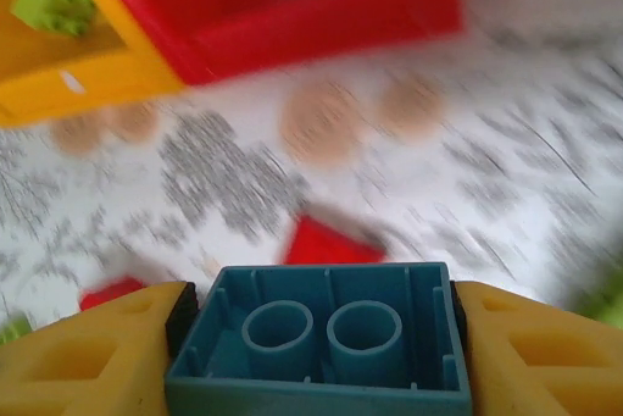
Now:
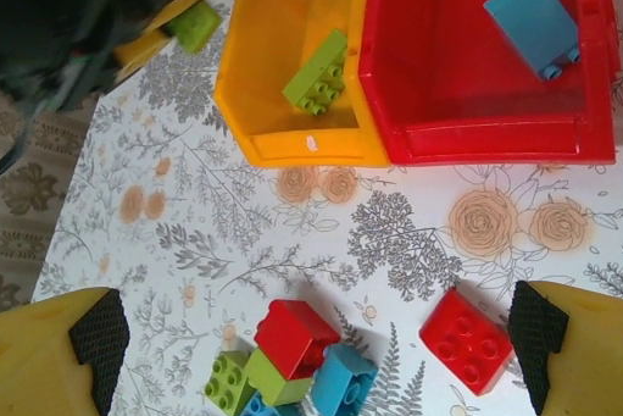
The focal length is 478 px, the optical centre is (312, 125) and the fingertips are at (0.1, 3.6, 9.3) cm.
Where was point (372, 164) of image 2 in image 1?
[161, 92]
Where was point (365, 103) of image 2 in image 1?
[124, 10]
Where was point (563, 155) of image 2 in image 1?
[400, 30]
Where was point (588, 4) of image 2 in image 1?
out of view
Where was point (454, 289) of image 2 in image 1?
[303, 214]
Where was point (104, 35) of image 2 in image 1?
out of view
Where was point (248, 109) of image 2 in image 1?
out of view
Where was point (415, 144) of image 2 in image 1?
[210, 54]
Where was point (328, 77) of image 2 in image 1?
out of view
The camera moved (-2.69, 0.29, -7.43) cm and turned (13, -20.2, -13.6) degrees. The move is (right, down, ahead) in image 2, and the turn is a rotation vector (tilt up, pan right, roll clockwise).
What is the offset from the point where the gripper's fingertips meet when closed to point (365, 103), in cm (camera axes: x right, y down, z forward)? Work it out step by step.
In image 1: (124, 10)
Lens distortion: small
Corrected for the turn = (124, 10) rotated by (-13, 20.2, 13.6) degrees = (320, 106)
Parallax in x = 320 − 365 = -45 px
Pixels from centre = 320 − 312 = 8 px
Depth = (focal length × move right − pixels from centre × move ahead) / parallax = (478 × (-2.69) − 8 × (-7.43)) / (-45) = (-1285.82 − (-59.44)) / (-45) = -1226.38 / (-45) = 27.3 cm
Right of the camera = (x − centre x) × depth / focal length = (365 − 312) × 27.3 / 478 = 3.0 cm
Down from the camera = (y − centre y) × depth / focal length = (103 − 125) × 27.3 / 478 = -1.3 cm
From the fingertips = (right, down, depth) − fingertips = (3.0, -1.3, 27.3) − (0.1, 3.6, 9.3) = (2.9, -4.9, 18.0) cm
Between the fingers? no
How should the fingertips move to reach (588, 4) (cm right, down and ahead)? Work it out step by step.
In image 1: out of view, so can't triangulate
Depth by eye ≈ 20.7 cm
Right of the camera ≈ 12.1 cm
Down from the camera ≈ -5.3 cm
From the fingertips = (right, down, depth) − fingertips = (12.1, -5.3, 20.7) − (0.1, 3.6, 9.3) = (12.0, -8.9, 11.4) cm
Between the fingers? no
